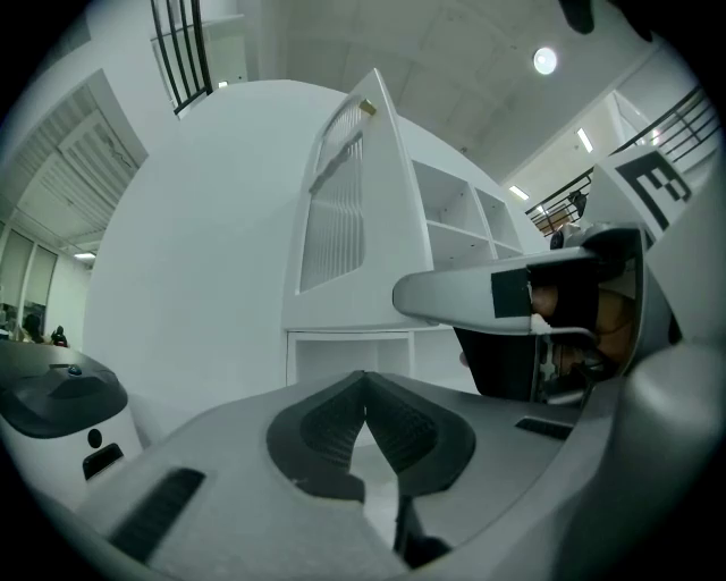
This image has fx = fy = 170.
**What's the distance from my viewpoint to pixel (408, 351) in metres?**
0.386 m

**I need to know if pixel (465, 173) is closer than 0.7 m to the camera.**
no

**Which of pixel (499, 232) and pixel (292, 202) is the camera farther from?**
pixel (499, 232)

